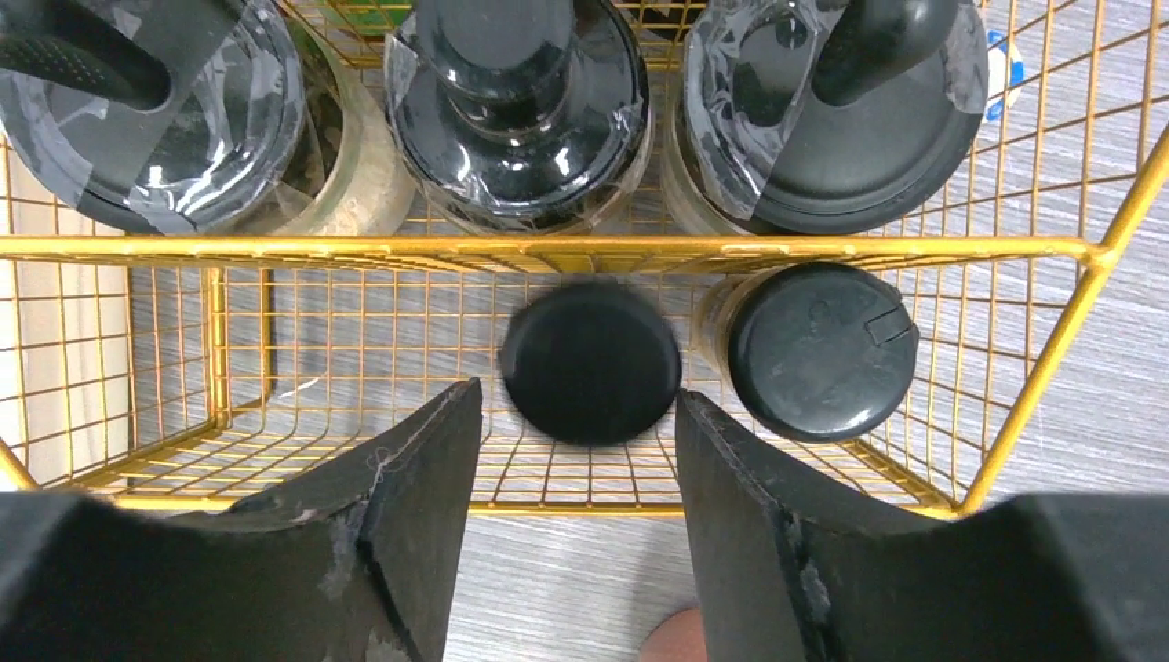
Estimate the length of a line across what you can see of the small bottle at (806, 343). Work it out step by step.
Actual size ≈ 4.0 cm
Endpoints: (793, 266), (824, 441)
Apparent size = √((824 − 793)² + (441 − 266)²) = 178 px
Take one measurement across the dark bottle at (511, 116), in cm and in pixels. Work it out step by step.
Actual size ≈ 5.5 cm
Endpoints: (389, 116), (648, 116)
Apparent size = 648 − 389 = 259 px
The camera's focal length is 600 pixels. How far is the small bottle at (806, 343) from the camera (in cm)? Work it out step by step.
Depth = focal length × actual size / apparent size = 600 × 4.0 / 178 = 13.5 cm
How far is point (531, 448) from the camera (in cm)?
27.8
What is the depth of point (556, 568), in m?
0.287
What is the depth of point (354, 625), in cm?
7.1
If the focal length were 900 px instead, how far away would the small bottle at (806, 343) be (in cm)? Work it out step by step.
Depth = focal length × actual size / apparent size = 900 × 4.0 / 178 = 20.2 cm
